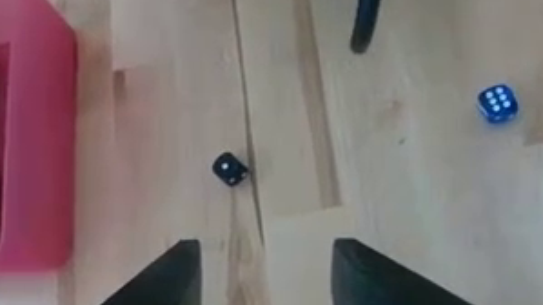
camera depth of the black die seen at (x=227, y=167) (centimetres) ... 31.3
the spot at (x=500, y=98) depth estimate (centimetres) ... 28.0
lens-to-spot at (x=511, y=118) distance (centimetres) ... 28.9
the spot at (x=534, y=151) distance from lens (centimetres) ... 28.2
